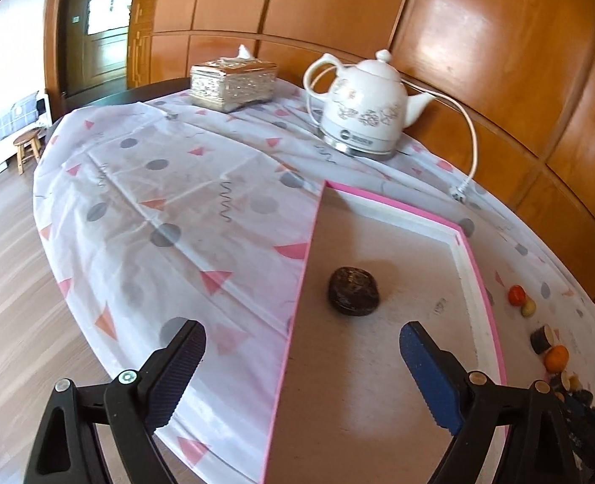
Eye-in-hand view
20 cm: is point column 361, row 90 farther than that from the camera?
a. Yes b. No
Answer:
a.
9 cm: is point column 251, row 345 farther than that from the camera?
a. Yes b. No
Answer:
a.
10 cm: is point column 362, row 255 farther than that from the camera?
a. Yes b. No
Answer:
a.
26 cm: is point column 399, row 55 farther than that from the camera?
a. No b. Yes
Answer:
b.
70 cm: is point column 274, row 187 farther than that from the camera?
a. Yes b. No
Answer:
b.
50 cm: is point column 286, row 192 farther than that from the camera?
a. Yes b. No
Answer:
b.
